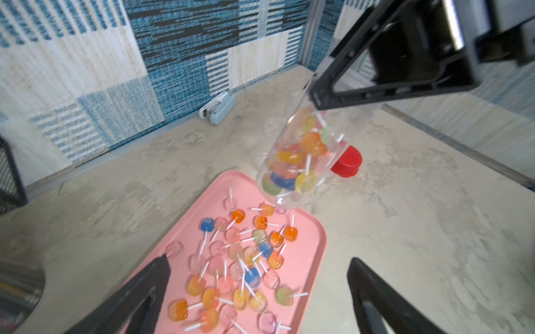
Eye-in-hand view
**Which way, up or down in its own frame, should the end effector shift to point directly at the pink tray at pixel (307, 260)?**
down

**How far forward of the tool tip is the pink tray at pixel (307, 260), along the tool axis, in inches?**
approx. 5.2 in

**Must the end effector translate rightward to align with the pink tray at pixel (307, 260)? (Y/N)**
Y

